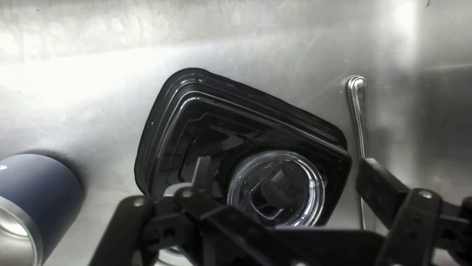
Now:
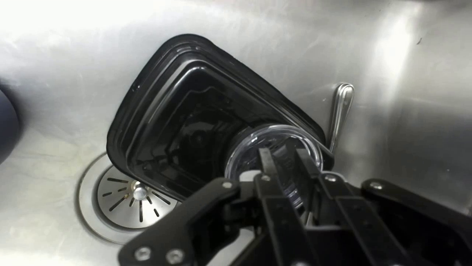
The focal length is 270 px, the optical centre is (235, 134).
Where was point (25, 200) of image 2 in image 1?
hidden
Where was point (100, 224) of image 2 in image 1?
[164, 253]
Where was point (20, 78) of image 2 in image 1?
[73, 150]
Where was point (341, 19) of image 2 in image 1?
[334, 10]
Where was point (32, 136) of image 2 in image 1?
[93, 192]
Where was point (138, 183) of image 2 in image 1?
hidden
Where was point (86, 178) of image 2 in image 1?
hidden
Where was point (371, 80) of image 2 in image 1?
[385, 58]
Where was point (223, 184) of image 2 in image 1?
on the gripper
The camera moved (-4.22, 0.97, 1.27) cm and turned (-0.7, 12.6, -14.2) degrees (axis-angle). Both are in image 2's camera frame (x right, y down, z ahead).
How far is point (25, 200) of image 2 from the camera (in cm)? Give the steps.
Same point in image 1: hidden, so can't triangulate
Depth by eye: about 23.9 cm
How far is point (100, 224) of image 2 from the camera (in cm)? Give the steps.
Same point in image 1: (164, 253)
Lens distortion: small
With the camera's turn undone = (164, 253) rotated by (0.7, -12.6, 14.2) degrees = (66, 230)
Shift in x = 66 - 100 = -34 px
Pixels from centre = 66 - 235 = -169 px
Depth = (focal length * move right - pixels from centre * move ahead) / shift = (270 * (-4.22) - (-169) * 1.27) / (-34) = (-1139.4 - (-214.63)) / (-34) = -924.77 / (-34) = 27.2 cm
